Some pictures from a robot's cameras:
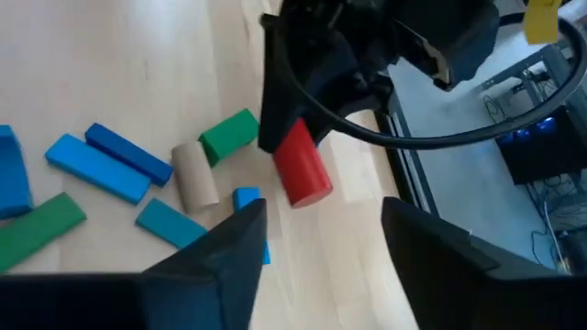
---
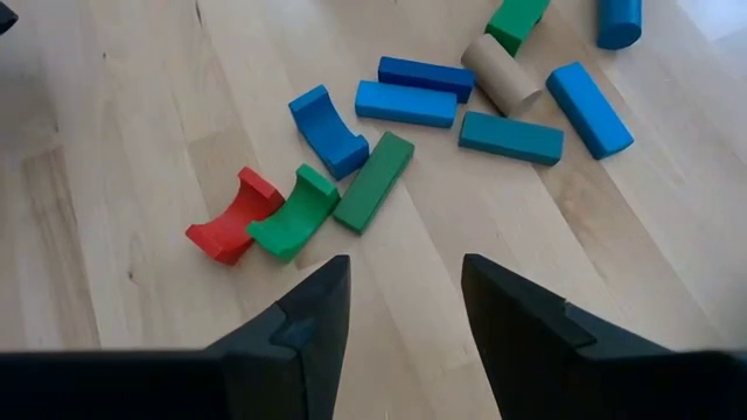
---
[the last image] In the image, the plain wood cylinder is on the right.
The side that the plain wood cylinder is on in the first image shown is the left.
